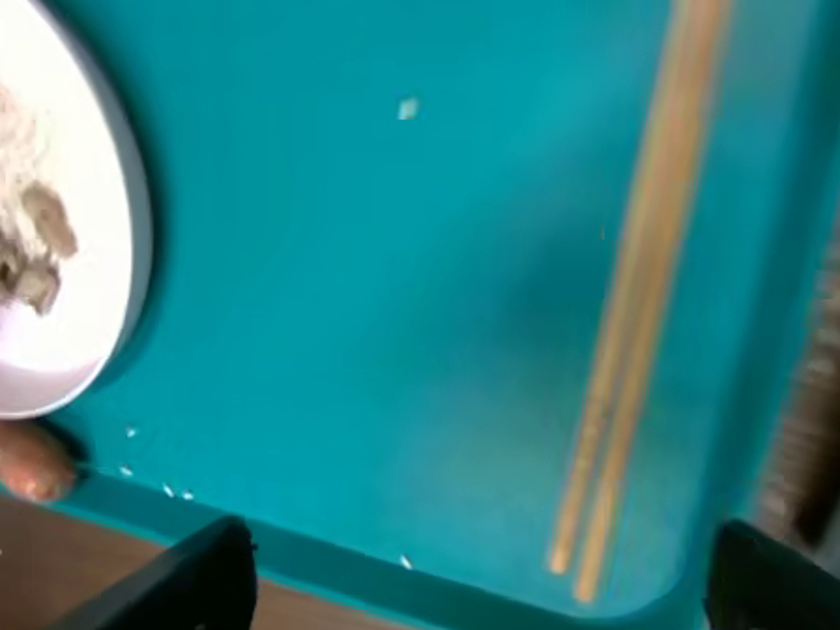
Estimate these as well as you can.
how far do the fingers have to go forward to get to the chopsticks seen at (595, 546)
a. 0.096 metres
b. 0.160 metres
a
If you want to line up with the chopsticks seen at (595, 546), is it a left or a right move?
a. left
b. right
b
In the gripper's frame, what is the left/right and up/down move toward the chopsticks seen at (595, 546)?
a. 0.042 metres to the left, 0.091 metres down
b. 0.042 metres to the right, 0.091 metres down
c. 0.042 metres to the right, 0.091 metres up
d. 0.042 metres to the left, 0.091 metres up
b
